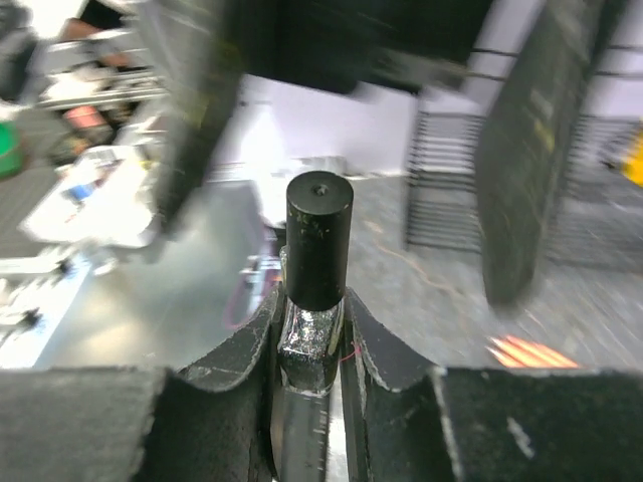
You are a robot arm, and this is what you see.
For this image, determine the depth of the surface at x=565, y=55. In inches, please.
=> The surface at x=565, y=55 sits about 3.1 inches away.
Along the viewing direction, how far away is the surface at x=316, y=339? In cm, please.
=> I'd estimate 9.9 centimeters.
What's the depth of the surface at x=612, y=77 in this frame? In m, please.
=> Approximately 0.672 meters.
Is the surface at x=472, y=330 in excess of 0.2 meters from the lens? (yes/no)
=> Yes.
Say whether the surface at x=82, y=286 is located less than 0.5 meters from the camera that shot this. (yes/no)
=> No.
